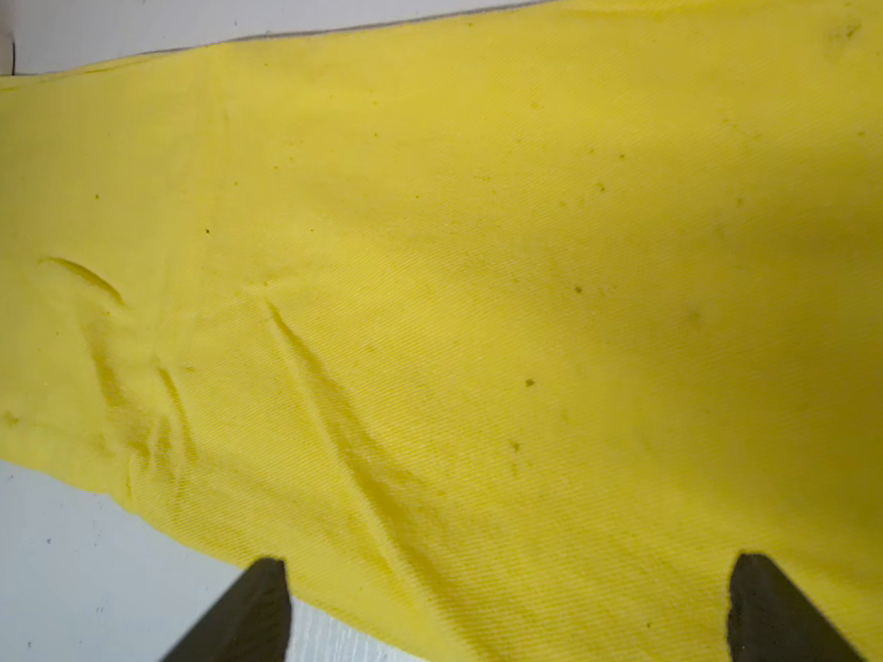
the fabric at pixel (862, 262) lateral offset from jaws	right 0.097 m
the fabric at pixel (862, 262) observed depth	0.165 m
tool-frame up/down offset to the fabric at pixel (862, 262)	up 0.011 m
